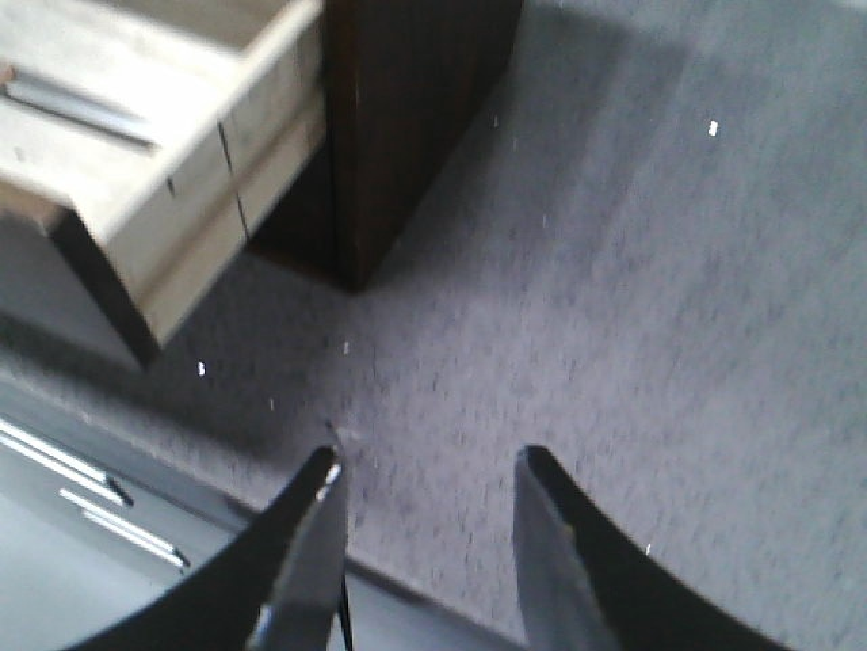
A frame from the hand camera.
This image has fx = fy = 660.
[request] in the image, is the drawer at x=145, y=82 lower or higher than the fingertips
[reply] higher
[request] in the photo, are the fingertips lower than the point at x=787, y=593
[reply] no
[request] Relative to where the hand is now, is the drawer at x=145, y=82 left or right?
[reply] left
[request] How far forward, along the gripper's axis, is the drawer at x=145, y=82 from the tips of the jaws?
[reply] about 19.6 centimeters
